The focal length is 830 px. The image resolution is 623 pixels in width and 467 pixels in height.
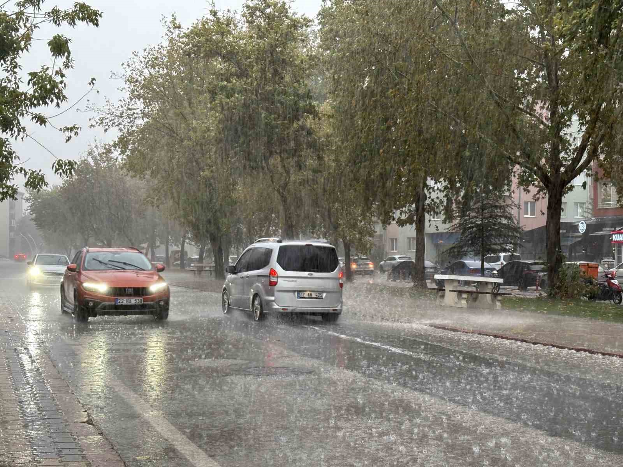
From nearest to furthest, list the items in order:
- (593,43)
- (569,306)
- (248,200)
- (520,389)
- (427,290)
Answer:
(520,389) < (593,43) < (569,306) < (427,290) < (248,200)

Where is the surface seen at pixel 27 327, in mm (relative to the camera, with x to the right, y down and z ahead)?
(-5694, 1882, 16562)

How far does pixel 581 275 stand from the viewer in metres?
26.0

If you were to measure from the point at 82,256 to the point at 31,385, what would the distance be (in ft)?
34.4

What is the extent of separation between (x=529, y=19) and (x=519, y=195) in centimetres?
4671

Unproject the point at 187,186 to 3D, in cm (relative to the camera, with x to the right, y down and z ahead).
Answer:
(-663, -248, 4412)

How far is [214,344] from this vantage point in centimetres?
1348

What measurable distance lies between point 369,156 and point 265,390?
18.8 meters

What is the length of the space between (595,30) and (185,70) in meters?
31.4

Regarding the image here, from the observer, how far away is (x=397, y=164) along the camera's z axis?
83.2ft

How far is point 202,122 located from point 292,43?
6.97 m

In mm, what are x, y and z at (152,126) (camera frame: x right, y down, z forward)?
(-8380, -5652, 43594)

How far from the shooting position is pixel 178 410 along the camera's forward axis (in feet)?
25.5

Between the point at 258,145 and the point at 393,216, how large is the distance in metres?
6.40

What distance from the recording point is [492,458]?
19.5ft

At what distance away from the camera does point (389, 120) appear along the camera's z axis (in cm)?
2531

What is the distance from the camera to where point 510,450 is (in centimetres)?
621

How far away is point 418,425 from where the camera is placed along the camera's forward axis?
23.3 ft

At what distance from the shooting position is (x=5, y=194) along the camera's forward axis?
56.3 feet

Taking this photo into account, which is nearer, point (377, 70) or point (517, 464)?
point (517, 464)

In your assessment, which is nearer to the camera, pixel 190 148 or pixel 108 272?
pixel 108 272

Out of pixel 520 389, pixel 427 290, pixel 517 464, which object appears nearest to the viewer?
pixel 517 464

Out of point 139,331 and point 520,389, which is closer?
point 520,389
